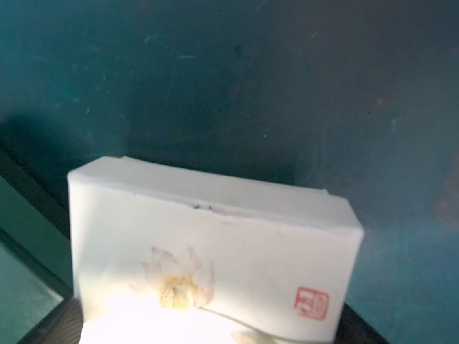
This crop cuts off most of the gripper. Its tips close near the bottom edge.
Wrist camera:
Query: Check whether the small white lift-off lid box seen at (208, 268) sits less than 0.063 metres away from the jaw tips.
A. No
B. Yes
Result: B
